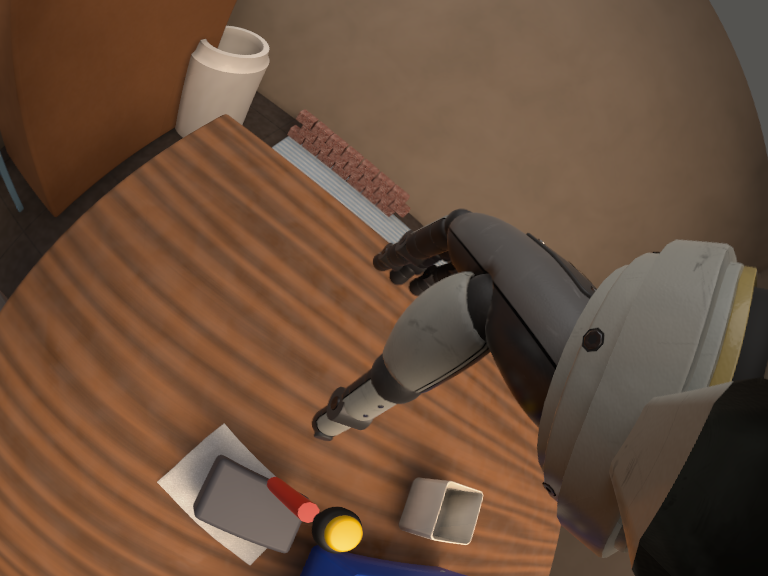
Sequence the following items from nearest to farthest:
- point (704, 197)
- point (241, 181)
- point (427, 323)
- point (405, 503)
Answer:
point (427, 323)
point (405, 503)
point (241, 181)
point (704, 197)

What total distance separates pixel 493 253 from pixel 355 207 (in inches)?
68.10

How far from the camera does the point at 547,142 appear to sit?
141.7cm

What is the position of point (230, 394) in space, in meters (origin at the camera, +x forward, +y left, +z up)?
(0.387, 0.221, -0.153)

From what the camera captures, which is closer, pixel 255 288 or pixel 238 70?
pixel 255 288

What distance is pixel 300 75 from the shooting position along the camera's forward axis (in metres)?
1.56

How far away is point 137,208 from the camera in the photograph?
0.38m

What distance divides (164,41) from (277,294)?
46.93 inches

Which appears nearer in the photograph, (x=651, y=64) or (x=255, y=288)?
(x=255, y=288)

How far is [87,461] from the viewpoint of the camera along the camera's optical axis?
21.9 centimetres

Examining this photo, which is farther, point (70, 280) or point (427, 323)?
point (70, 280)

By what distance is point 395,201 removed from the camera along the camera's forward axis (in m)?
1.77

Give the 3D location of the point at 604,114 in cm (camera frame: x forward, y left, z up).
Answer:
(115.6, -117.1, 92.1)

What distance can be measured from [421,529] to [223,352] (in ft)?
1.40

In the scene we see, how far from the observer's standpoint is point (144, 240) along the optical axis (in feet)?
1.24

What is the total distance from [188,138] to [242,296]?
357mm

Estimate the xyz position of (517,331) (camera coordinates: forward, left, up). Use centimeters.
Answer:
(6.1, -2.8, -0.9)

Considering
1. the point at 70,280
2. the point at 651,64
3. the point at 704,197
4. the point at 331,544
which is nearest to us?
the point at 331,544

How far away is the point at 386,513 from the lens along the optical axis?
44.2cm

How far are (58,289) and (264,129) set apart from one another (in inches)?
66.74

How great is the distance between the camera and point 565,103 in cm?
121.6

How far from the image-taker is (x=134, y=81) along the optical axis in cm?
72.3

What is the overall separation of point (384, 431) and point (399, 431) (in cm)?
3.4
